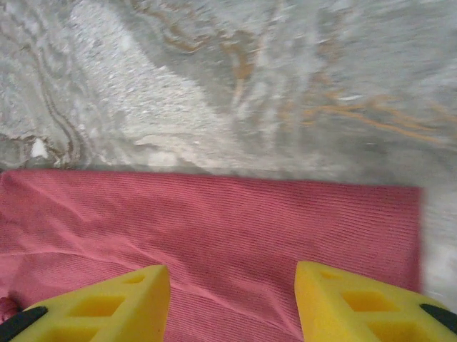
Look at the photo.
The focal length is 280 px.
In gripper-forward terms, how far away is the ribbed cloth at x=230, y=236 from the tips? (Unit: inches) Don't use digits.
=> three inches
